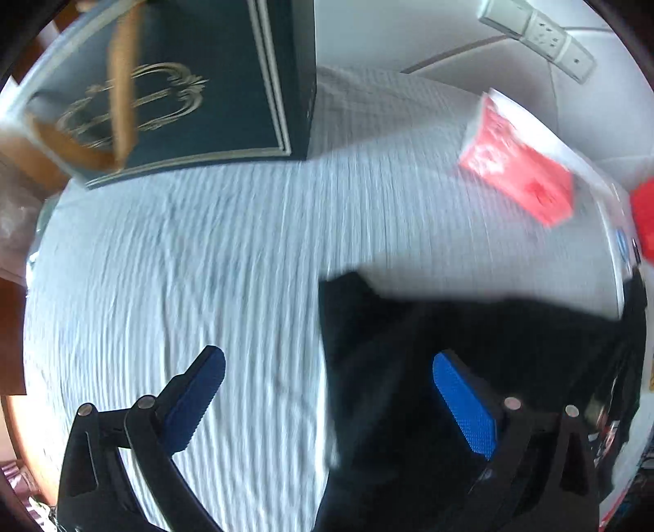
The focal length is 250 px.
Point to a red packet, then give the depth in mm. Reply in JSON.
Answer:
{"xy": [519, 172], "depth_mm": 168}

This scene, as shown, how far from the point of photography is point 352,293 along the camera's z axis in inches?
6.96

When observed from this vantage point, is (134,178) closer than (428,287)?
No

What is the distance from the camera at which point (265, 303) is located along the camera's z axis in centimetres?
17.5

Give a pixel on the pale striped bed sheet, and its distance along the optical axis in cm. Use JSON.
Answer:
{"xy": [183, 265], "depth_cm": 18.2}

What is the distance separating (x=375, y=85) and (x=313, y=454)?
0.374 metres

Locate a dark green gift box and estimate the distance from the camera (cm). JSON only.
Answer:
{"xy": [183, 90], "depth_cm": 12.6}

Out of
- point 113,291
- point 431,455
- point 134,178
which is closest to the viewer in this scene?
point 431,455

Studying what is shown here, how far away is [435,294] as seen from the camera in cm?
17.7

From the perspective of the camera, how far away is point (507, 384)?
0.155 m

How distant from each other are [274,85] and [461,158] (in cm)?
18.1

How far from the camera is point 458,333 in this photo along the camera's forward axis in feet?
0.554

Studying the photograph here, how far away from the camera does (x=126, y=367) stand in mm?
160

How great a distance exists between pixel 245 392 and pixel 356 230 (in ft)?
0.479

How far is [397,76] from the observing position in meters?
0.242

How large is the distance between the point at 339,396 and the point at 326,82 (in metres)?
0.322

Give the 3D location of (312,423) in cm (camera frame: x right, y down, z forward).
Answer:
(-1.0, 10.4, 15.5)

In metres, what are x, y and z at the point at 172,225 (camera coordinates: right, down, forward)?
(-0.137, -0.044, 0.190)

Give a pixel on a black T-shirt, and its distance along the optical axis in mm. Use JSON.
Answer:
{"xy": [470, 327], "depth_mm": 170}

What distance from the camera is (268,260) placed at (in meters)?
0.183

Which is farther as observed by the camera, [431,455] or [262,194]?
[262,194]
